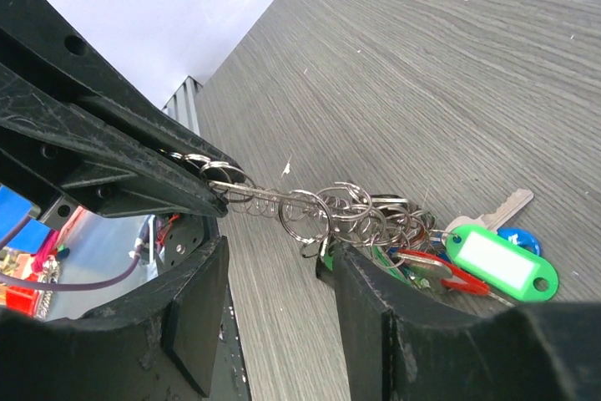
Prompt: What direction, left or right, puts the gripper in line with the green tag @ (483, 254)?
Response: right

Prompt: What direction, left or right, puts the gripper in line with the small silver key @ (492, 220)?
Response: right

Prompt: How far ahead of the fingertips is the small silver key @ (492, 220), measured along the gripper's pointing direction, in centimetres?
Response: approx. 3.0 centimetres

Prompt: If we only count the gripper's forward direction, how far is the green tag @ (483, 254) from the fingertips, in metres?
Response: approx. 0.008 metres

